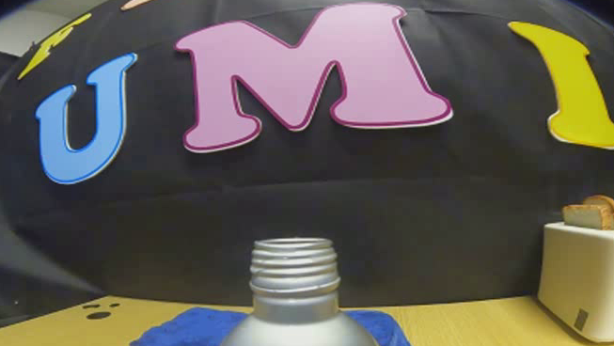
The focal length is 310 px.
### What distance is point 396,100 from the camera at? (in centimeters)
37.9 cm.

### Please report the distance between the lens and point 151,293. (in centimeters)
48.1 cm.

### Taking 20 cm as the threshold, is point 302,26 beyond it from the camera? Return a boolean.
True

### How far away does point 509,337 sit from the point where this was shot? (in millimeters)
248 mm.

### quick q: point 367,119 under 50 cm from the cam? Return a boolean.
True

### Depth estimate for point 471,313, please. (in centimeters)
34.2 cm.

